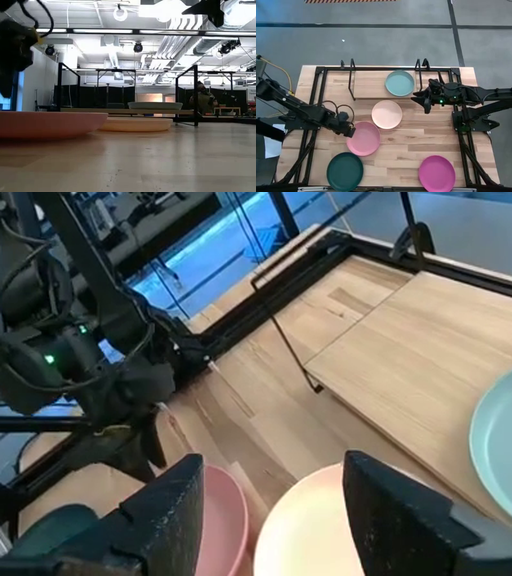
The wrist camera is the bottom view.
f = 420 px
Please tell me the depth of the cream plate at (317,545) as seen from the camera.

Depth: 15.9 inches.

Please tell me the depth of the surface at (301,271) as seen from the camera.

Depth: 30.2 inches.

Please tell me the depth of the surface at (243,504) as seen from the camera.

Depth: 18.5 inches.

Please tell me the depth of the surface at (358,317) as seen from the camera.

Depth: 24.5 inches.

Please tell me the depth of the surface at (508,321) as seen from the camera.

Depth: 16.7 inches.

